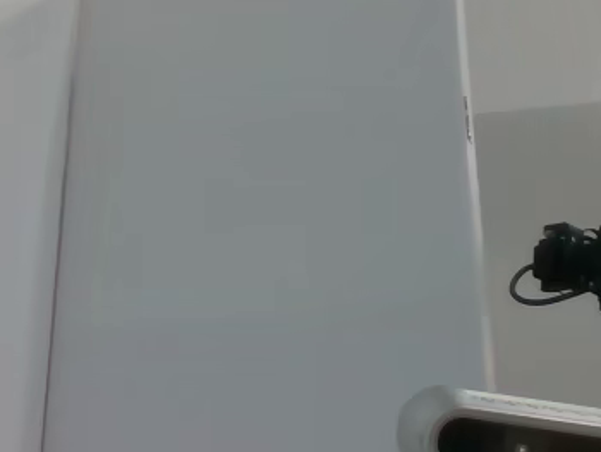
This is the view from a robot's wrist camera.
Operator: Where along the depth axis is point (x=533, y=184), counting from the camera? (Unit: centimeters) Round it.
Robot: 214 cm from the camera.
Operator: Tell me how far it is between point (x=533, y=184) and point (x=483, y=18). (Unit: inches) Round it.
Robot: I'd say 15 in.
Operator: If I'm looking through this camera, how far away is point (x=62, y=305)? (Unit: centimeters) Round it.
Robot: Depth: 95 cm.
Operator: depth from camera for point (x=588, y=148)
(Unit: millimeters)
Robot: Estimated at 2152 mm.
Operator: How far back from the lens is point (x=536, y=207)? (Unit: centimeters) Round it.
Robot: Somewhere near 212 cm.
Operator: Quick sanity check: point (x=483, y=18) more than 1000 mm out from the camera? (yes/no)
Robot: yes
